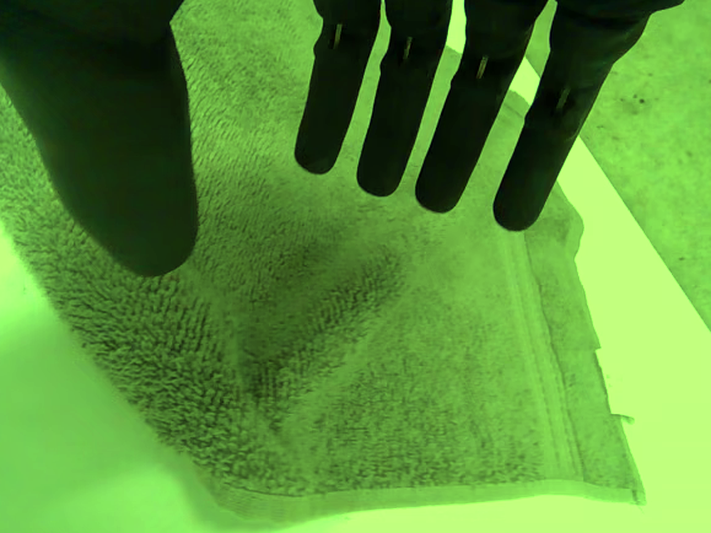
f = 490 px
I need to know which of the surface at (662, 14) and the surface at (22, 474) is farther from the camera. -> The surface at (662, 14)
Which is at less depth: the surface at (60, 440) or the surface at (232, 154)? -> The surface at (60, 440)
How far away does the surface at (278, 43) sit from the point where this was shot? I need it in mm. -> Roughly 257 millimetres
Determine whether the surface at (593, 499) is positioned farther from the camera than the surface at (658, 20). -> No
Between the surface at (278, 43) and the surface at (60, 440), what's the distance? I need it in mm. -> Roughly 212 millimetres
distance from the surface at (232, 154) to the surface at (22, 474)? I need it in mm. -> Roughly 141 millimetres
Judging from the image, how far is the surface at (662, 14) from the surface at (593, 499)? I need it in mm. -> Roughly 537 millimetres
